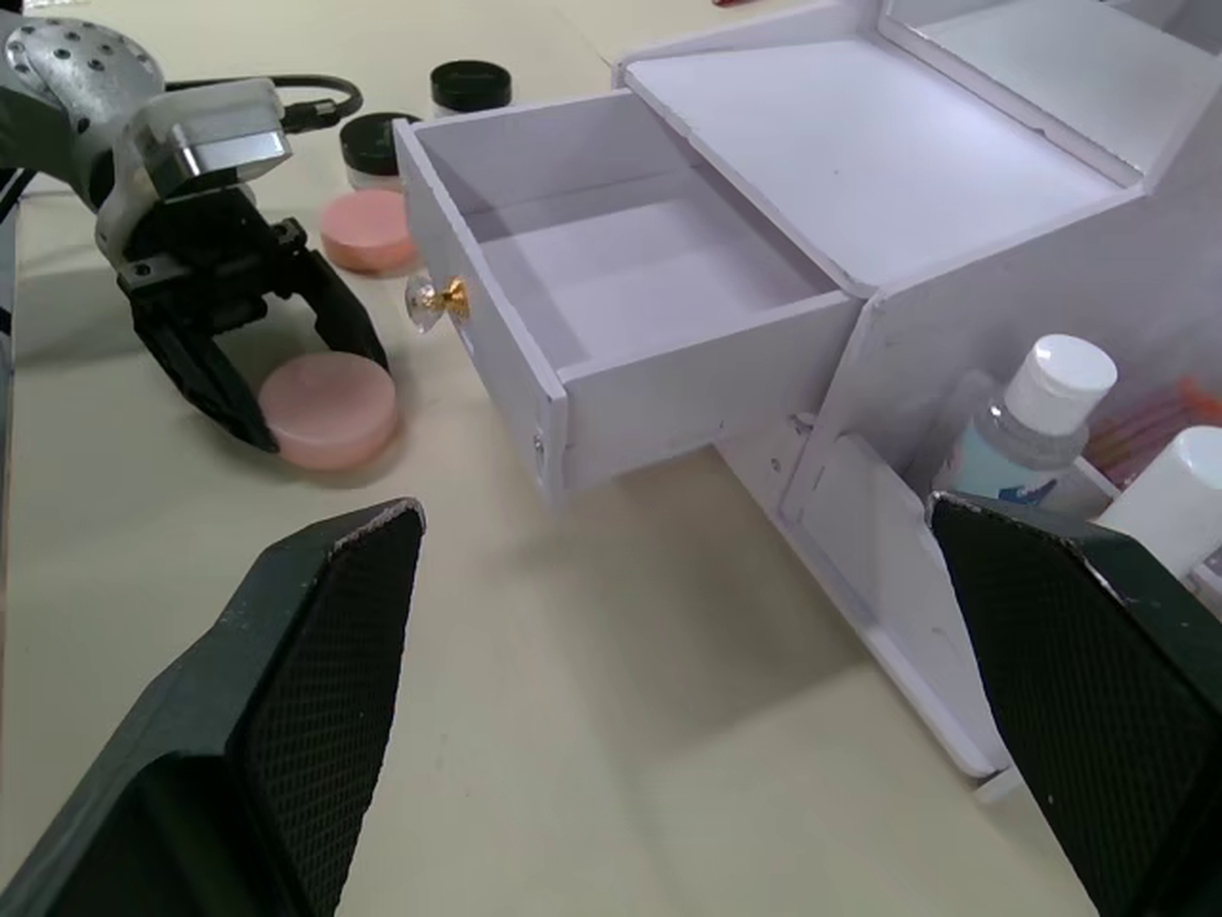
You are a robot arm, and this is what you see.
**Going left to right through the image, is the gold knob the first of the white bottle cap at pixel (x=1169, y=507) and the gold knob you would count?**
yes

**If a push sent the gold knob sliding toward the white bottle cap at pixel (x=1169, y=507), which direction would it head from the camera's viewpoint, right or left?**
right

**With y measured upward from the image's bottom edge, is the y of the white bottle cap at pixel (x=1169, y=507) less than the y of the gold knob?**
yes

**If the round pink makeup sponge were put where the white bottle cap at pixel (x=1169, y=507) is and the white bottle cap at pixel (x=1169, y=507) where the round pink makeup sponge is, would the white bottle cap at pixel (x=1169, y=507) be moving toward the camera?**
no

